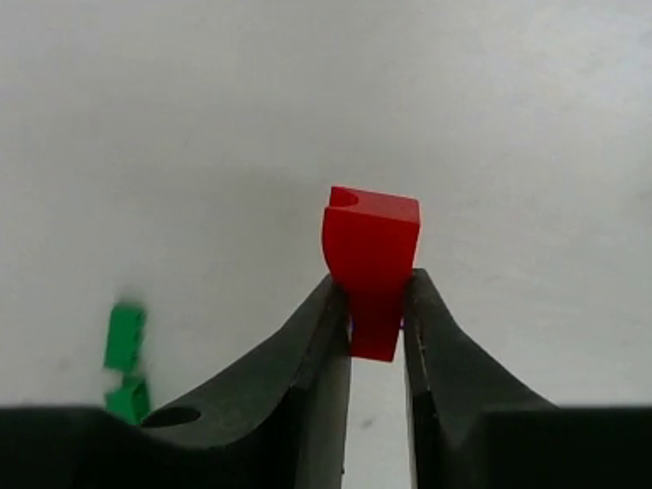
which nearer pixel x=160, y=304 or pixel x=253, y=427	Pixel x=253, y=427.
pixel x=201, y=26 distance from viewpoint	23.1 cm.
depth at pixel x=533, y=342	23.6 cm.
